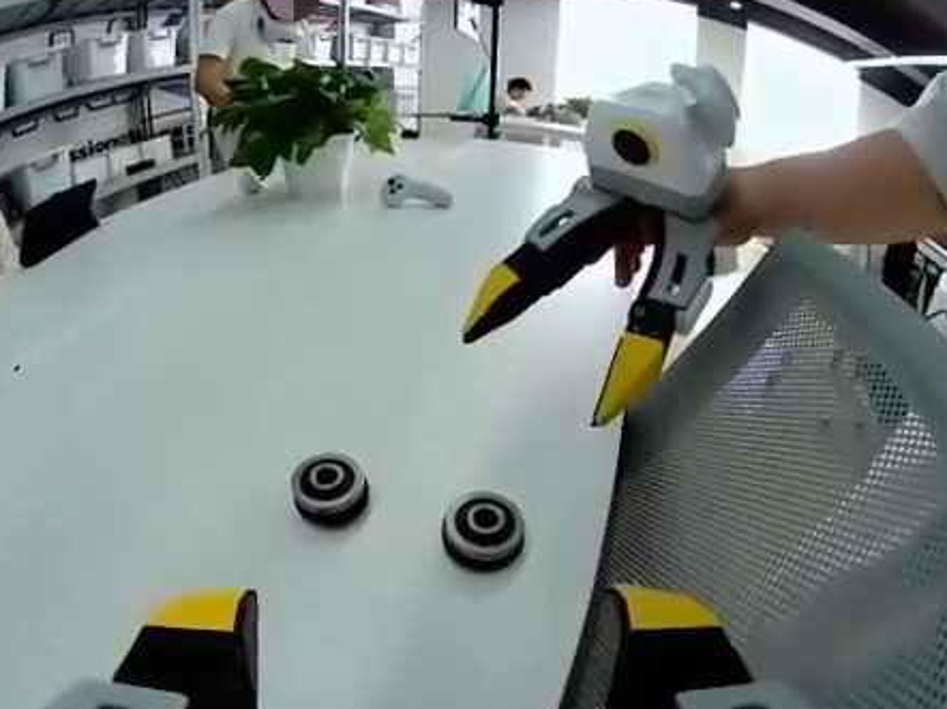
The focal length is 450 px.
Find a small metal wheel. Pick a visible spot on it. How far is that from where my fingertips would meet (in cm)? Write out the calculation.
Where the fingertips would meet: at (463, 602), depth ≈ 11.6 cm
Small metal wheel: at (483, 525), depth ≈ 22.7 cm
Forward = object depth - fingertip depth = 22.7 - 11.6 = 11.1 cm
Right of the fingertips ≈ 1.3 cm
Down from the fingertips ≈ 1.2 cm
Straight-line distance = sqrt(forward^2 + right^2 + down^2) = sqrt(11.1^2 + 1.3^2 + 1.2^2) = 11.2 cm
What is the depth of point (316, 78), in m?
0.67
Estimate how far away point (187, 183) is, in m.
2.29
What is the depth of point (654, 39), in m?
3.50
